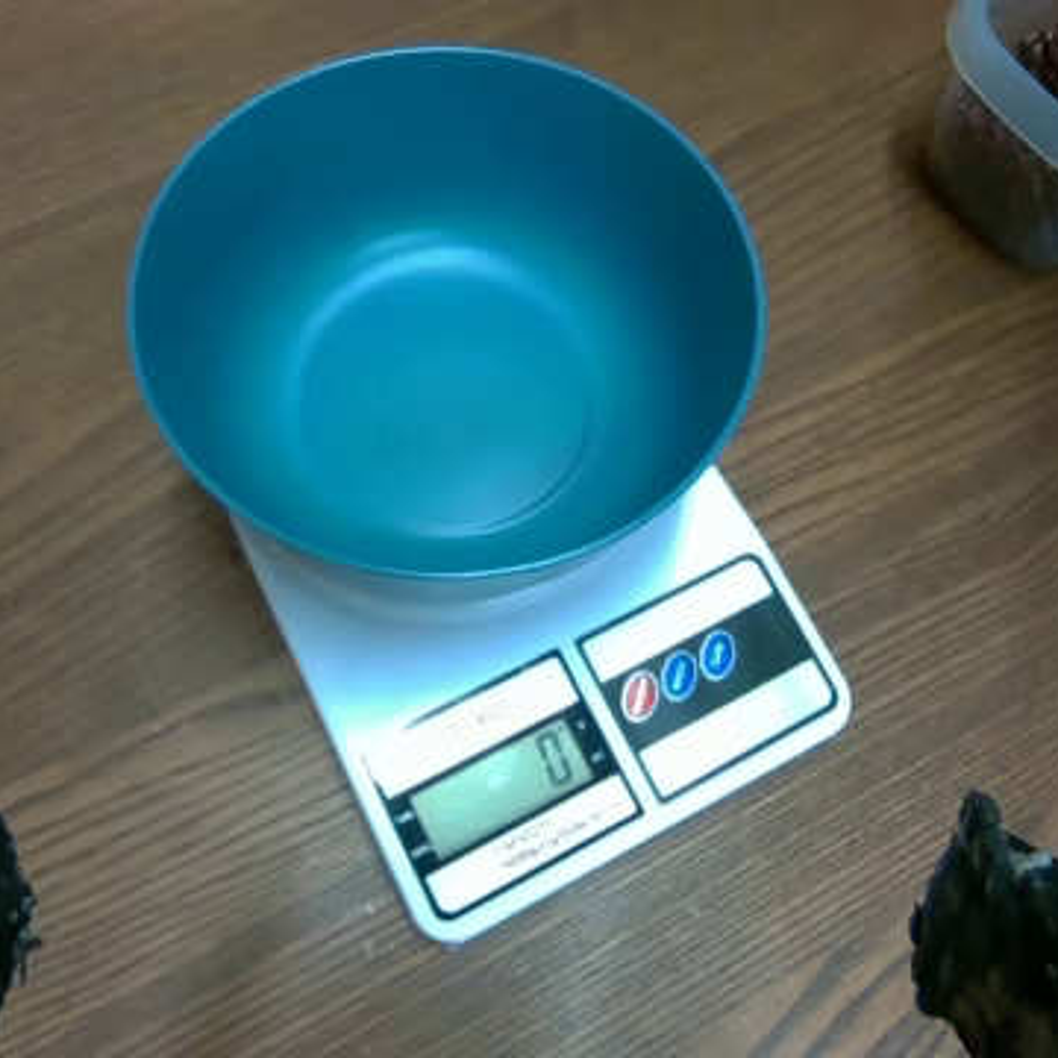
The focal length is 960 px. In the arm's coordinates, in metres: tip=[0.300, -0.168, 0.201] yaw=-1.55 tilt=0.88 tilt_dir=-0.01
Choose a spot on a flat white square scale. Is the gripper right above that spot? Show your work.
Flat white square scale: at (727, 662)
Going straight down, the gripper lands at: (457, 929)
Gap right in the picture ≈ 0.083 m
Gap up in the picture ≈ 0.078 m
Picture right, in the arm's axes = (cos(yaw), sin(yaw)) = (cos(-1.55), sin(-1.55)) = (0.021, -1.000)
Picture up, in the arm's axes = (-sin(yaw), cos(yaw)) = (1.000, 0.021)
Move = gap right · picture right + gap up · picture up = 0.083 · (0.021, -1.000) + 0.078 · (1.000, 0.021) = (0.080, -0.081) m
Goal = tip + move = (0.300, -0.168) + (0.080, -0.081) = (0.380, -0.249) m
Length of the move = √(0.080² + (-0.081)²) = 0.114 m
Lined up (within 0.02 m)? 0.114 ≥ 0.02, so no
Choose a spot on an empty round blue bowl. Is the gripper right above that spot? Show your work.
Empty round blue bowl: at (442, 351)
Going straight down, the gripper lands at: (457, 929)
Gap right in the picture ≈ -0.009 m
Gap up in the picture ≈ 0.174 m
Picture right, in the arm's axes = (cos(yaw), sin(yaw)) = (cos(-1.55), sin(-1.55)) = (0.021, -1.000)
Picture up, in the arm's axes = (-sin(yaw), cos(yaw)) = (1.000, 0.021)
Move = gap right · picture right + gap up · picture up = -0.009 · (0.021, -1.000) + 0.174 · (1.000, 0.021) = (0.174, 0.013) m
Goal = tip + move = (0.300, -0.168) + (0.174, 0.013) = (0.474, -0.155) m
Length of the move = √(0.174² + 0.013²) = 0.174 m
Lined up (within 0.02 m)? 0.174 ≥ 0.02, so no
